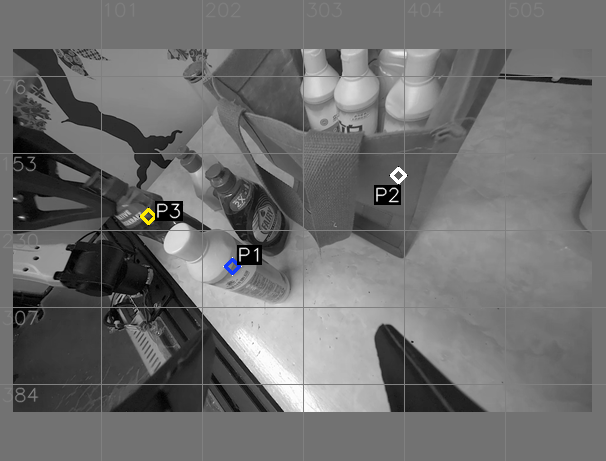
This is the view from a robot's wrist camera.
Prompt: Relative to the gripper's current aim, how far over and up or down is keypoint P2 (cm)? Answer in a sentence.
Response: The move is 8.5 cm right and 4.6 cm up.

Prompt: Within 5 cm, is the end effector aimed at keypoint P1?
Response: no

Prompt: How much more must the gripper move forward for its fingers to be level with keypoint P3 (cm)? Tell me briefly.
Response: 15.0 cm ahead.

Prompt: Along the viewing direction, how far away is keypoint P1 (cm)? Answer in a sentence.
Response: I'd estimate 21.1 cm.

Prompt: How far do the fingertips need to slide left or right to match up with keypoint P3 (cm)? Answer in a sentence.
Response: My estimate is 17.3 cm left.

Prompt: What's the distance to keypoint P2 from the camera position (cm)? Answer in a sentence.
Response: The camera is 17.0 cm from keypoint P2.

